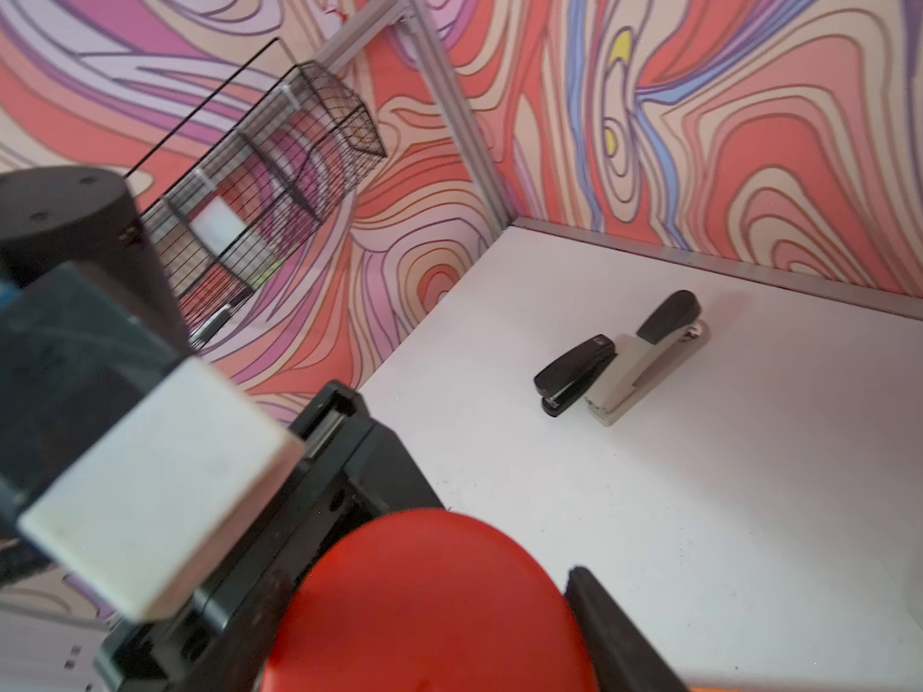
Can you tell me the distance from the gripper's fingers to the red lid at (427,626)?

About 2.1 cm.

